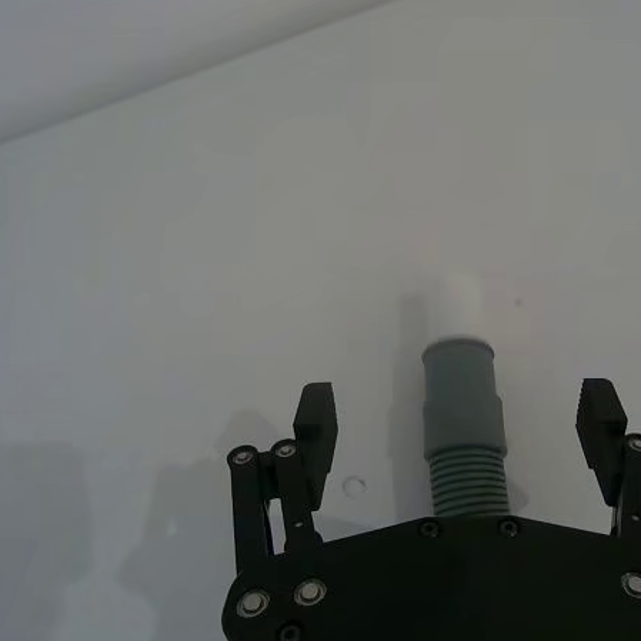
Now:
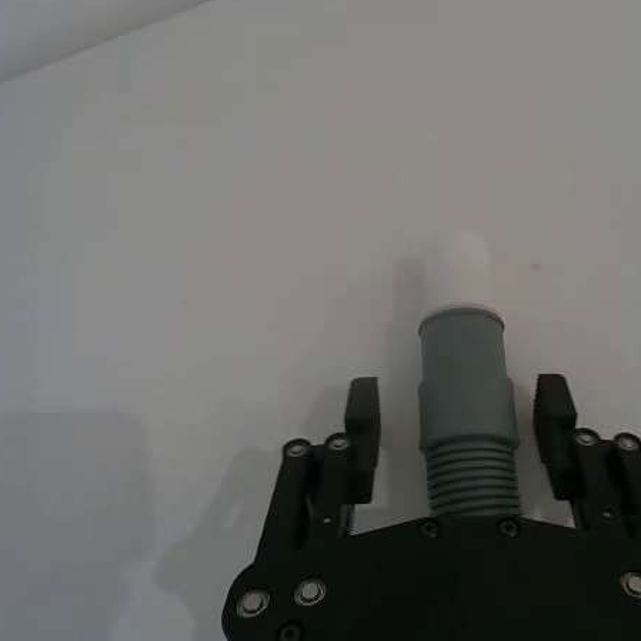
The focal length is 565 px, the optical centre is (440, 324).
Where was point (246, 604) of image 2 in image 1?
on the gripper
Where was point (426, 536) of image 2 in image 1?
on the gripper
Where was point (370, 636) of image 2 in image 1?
on the gripper
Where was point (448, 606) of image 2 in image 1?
on the gripper
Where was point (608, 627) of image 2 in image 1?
on the gripper
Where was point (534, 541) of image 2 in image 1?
on the gripper
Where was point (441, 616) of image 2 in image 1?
on the gripper
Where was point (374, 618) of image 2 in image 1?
on the gripper
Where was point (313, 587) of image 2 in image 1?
on the gripper
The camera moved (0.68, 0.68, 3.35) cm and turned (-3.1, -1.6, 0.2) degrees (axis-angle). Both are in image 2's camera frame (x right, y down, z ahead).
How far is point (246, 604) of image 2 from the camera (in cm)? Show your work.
In image 1: it moves with the camera, so can't triangulate
Estimated depth ≈ 9.7 cm
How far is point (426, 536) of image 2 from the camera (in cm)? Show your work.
In image 1: it moves with the camera, so can't triangulate
Estimated depth ≈ 10.8 cm
